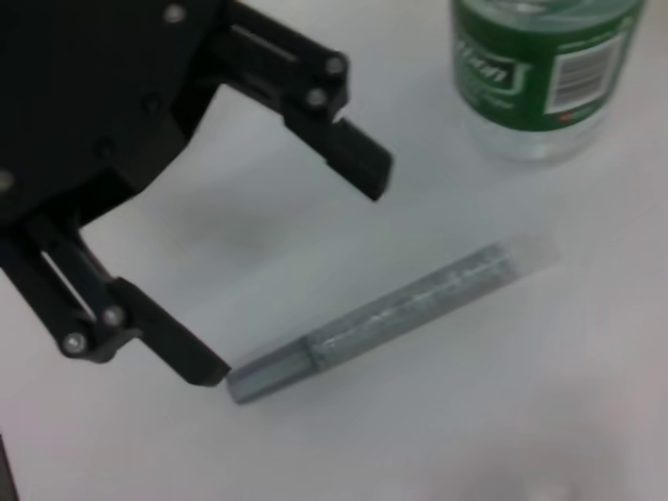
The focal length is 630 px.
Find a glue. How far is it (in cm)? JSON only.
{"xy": [386, 318], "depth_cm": 22.7}
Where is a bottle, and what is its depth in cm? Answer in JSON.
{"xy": [543, 73], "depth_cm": 19.1}
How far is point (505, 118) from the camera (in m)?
0.219
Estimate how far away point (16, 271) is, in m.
0.135
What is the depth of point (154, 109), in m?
0.128
